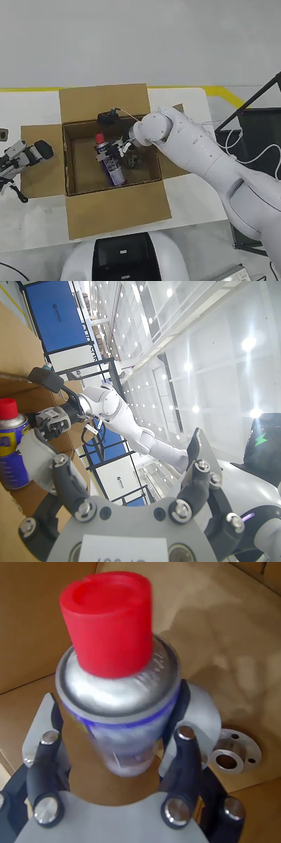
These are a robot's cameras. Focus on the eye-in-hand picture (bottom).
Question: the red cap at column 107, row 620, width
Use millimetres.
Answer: 32 millimeters

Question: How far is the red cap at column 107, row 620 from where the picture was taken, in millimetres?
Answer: 55 millimeters

